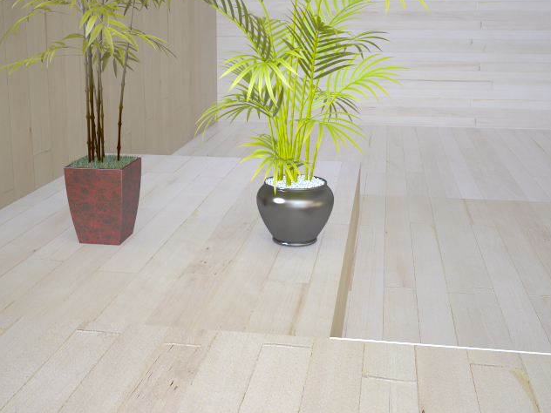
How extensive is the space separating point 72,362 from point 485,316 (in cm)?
150

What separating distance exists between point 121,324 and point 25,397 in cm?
39

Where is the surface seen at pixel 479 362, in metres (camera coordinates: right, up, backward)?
(0.46, -0.35, -1.78)

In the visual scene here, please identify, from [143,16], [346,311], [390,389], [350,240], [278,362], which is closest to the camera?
[390,389]

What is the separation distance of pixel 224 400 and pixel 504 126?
537 cm

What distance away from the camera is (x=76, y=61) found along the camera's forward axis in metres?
3.63

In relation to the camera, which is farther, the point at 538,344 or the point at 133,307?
the point at 538,344

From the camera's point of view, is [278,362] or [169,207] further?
[169,207]

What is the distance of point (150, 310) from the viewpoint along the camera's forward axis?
205 cm

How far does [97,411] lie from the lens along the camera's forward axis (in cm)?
156

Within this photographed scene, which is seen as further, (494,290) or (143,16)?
(143,16)

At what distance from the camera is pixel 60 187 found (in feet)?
10.9

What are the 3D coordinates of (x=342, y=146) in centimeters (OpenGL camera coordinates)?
(49, 44, -566)

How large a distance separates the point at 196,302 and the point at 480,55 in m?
4.89

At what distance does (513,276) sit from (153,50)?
108 inches

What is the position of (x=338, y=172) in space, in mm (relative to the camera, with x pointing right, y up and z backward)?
(298, 164, -3652)

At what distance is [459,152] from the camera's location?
18.0 ft

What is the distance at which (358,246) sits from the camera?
343 centimetres

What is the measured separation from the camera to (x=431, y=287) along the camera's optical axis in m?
2.96

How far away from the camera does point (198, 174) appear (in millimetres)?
3581

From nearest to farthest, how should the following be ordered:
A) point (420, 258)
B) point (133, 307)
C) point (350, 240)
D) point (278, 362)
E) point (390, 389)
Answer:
point (390, 389), point (278, 362), point (133, 307), point (350, 240), point (420, 258)

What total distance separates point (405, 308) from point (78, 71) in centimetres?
195

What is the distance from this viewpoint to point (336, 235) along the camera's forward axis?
2.69 meters
